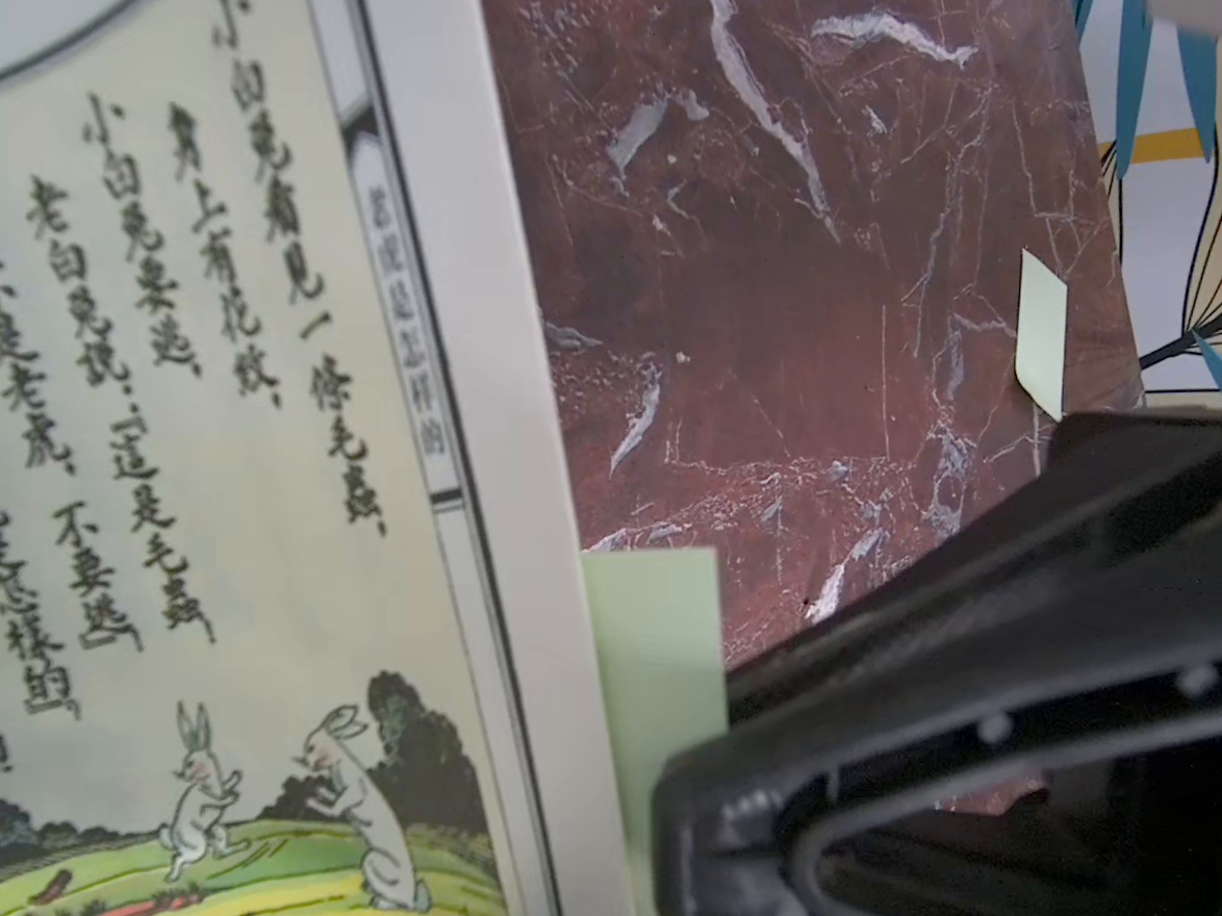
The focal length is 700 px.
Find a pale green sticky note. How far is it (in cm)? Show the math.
Location: (1043, 291)
Edge pixels: (1038, 404), (1043, 264)
Apparent size = √((1043 - 1038)² + (404 - 264)²) = 140 px
Real size ≈ 7.2 cm
Depth = focal length · real size / apparent size = 700 · 7.2 / 140 = 36.0 cm
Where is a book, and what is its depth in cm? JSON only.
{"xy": [92, 691], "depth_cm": 10.7}
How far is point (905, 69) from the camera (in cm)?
30.6
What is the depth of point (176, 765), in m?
0.108
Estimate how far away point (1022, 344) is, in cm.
36.0
